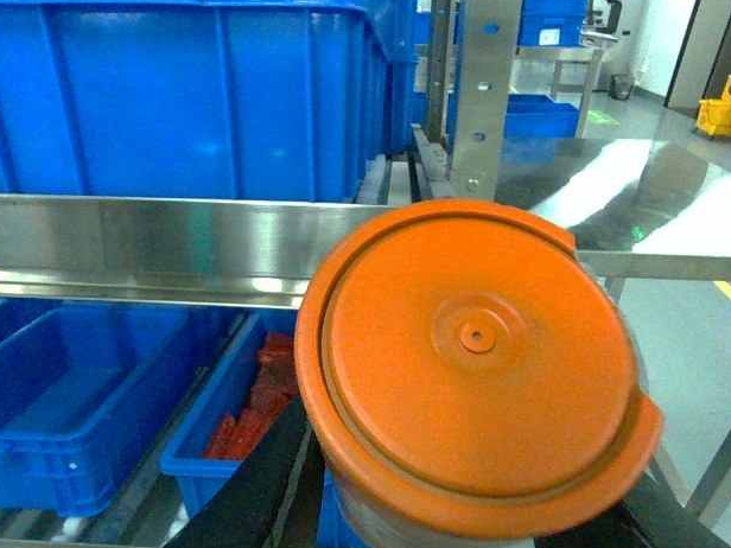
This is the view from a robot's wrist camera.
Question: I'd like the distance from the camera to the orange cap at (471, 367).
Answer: 62 mm.

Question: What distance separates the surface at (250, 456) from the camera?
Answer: 78 mm.

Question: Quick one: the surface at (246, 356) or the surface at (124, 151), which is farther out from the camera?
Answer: The surface at (246, 356).

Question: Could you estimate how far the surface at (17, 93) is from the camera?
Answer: 381 mm.

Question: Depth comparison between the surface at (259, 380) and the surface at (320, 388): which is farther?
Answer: The surface at (259, 380).

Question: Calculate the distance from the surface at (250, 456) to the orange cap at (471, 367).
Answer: 40 mm.

